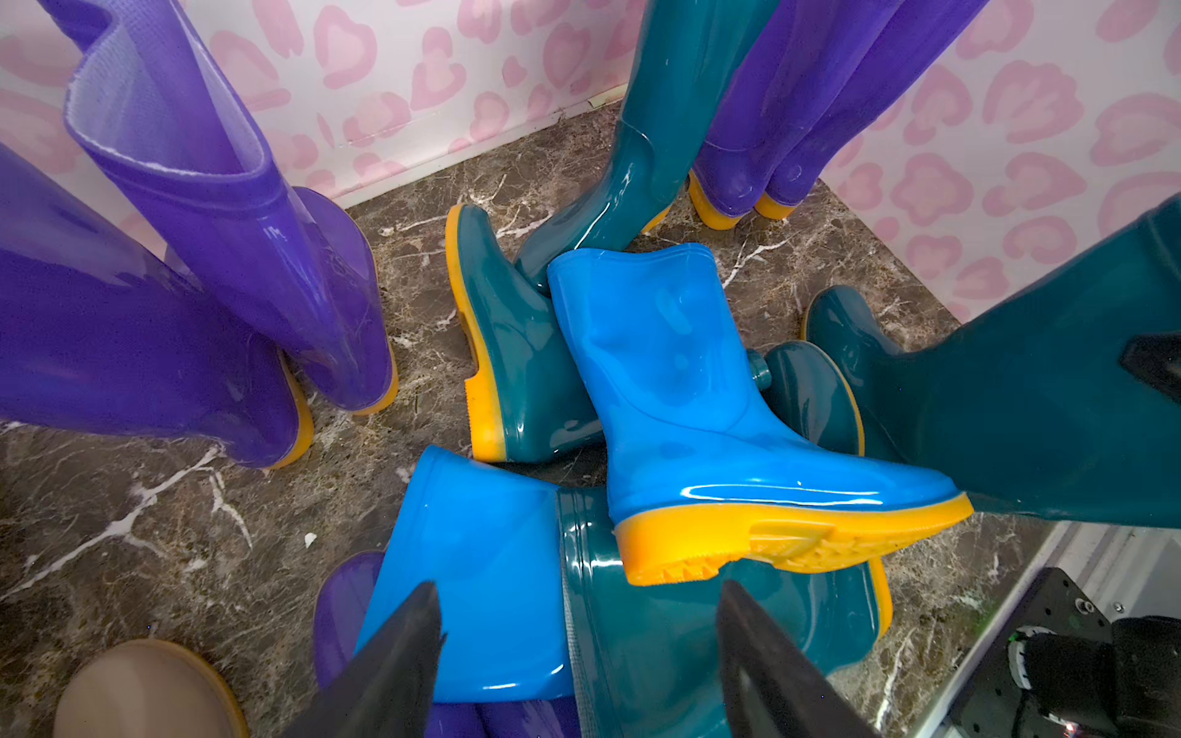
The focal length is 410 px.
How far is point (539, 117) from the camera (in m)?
0.580
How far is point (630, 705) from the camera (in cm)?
25.3
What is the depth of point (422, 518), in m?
0.298
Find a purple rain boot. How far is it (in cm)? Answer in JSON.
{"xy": [157, 119], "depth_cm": 15.9}
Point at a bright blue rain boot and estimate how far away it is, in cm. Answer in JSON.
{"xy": [473, 539], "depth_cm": 30.1}
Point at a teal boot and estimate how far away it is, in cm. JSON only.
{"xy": [699, 37], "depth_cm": 28.0}
